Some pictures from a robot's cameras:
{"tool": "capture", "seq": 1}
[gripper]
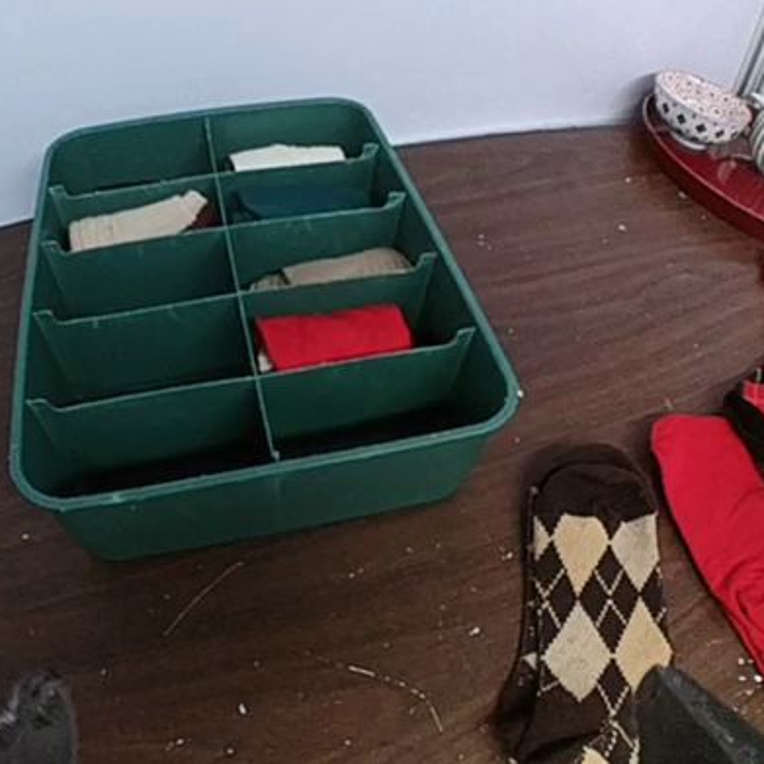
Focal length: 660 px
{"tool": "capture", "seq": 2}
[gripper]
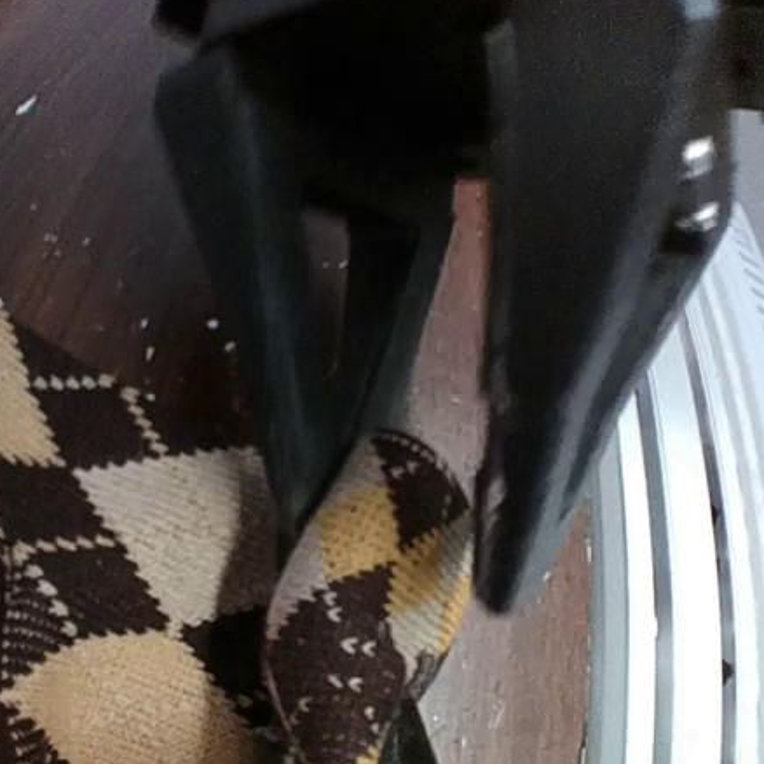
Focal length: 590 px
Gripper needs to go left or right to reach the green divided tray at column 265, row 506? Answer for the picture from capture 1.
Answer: left
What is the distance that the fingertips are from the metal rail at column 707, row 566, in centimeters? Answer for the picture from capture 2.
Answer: approx. 12.3 centimetres
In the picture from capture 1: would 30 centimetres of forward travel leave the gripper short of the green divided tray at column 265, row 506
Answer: no
